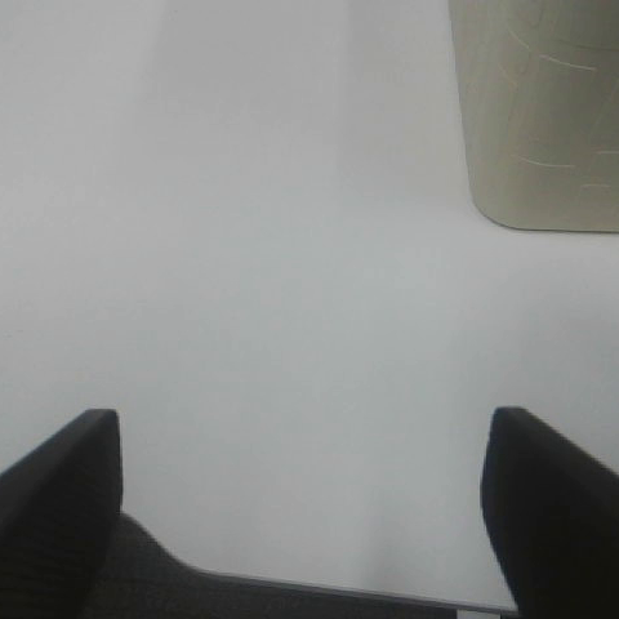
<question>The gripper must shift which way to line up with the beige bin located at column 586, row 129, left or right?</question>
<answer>right</answer>
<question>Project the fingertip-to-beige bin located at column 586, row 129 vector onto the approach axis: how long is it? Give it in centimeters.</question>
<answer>around 23.6 cm</answer>
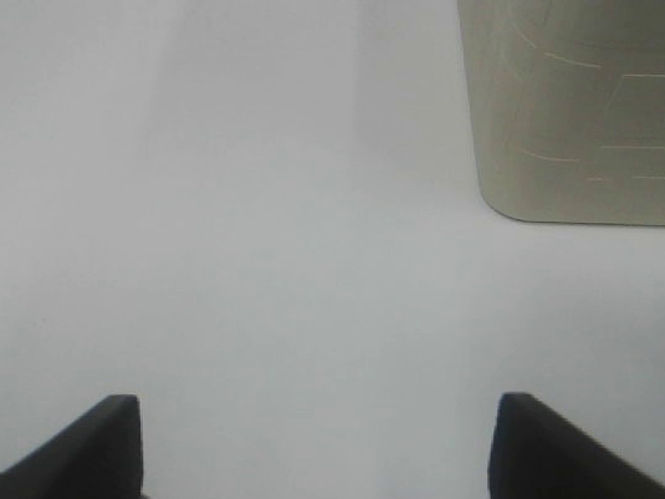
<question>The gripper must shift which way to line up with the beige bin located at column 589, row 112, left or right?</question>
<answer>right</answer>
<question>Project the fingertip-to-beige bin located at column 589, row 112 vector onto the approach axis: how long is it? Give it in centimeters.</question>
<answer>around 23.0 cm</answer>
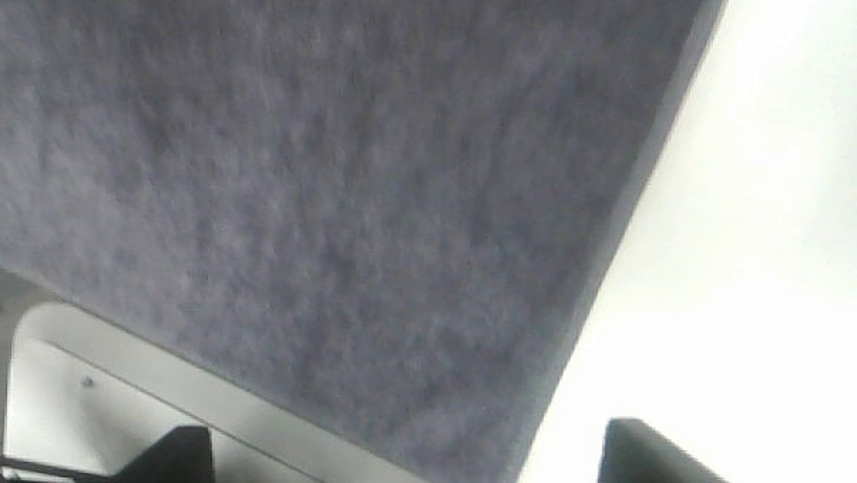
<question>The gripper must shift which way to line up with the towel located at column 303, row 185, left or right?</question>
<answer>left</answer>
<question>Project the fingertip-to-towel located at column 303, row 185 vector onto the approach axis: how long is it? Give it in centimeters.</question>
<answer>around 15.8 cm</answer>
